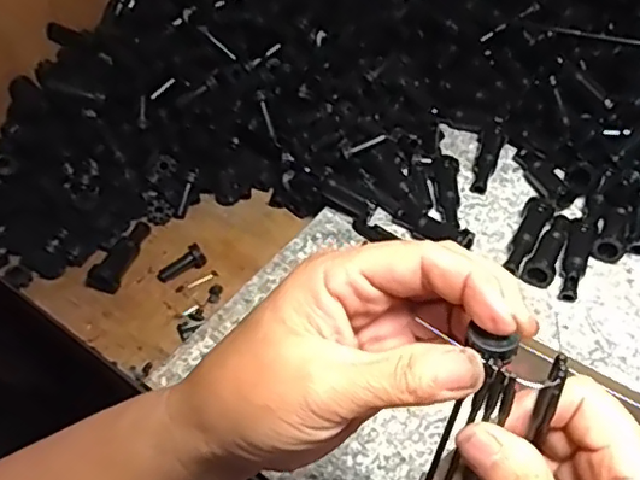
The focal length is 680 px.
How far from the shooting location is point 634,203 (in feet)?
1.704

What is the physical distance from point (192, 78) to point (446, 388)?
43.7 cm

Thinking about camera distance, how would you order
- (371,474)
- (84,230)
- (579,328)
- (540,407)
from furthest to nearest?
(84,230), (579,328), (371,474), (540,407)

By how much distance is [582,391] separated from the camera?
9.34 inches

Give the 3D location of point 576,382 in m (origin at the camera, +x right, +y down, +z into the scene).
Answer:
(0.095, 0.053, 0.240)

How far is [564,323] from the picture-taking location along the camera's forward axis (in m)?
0.477

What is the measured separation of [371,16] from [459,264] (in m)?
0.440

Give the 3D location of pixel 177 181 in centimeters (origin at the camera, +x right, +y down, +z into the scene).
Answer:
(-12.1, -4.8, 60.2)

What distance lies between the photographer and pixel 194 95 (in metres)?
0.598

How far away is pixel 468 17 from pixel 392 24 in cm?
7.6

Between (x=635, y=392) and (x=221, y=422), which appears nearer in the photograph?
(x=221, y=422)

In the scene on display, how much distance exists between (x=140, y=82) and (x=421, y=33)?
249 millimetres

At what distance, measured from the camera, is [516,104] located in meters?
0.612

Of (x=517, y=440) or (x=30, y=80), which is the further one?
(x=30, y=80)

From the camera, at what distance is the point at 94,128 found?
1.946 feet

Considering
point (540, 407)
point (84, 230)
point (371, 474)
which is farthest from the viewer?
point (84, 230)

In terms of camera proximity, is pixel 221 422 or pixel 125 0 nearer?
pixel 221 422

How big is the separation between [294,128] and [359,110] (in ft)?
0.191

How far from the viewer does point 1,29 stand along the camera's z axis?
1.862ft

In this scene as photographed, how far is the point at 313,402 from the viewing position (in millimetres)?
220

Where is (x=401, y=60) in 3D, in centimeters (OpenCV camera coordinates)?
(7.3, -15.6, 61.2)

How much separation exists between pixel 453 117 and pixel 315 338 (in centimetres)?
42.1

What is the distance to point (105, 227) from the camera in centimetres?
58.3
